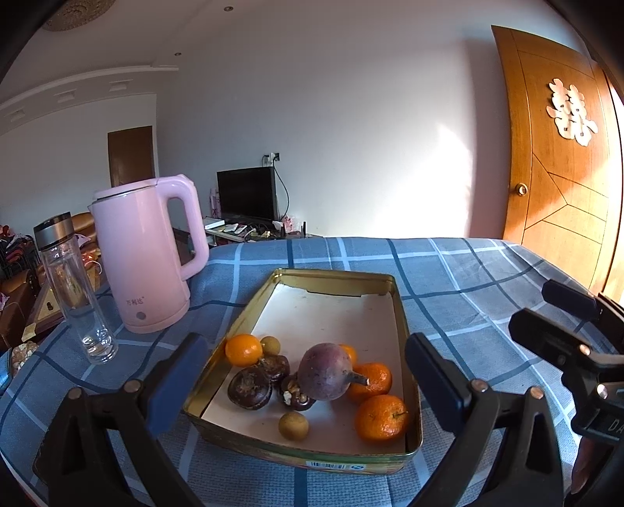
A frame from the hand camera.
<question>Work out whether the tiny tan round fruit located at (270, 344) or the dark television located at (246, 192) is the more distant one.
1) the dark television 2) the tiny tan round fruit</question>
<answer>1</answer>
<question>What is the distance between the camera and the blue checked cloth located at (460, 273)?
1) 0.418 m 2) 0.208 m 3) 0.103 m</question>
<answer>1</answer>
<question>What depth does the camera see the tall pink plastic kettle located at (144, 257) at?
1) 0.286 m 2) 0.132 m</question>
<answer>1</answer>
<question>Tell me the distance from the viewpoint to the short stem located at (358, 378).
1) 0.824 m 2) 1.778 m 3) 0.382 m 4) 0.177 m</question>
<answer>4</answer>
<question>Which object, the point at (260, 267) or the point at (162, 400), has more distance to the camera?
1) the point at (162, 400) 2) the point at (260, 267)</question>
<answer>2</answer>
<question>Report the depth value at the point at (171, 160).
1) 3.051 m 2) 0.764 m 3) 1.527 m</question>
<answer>1</answer>
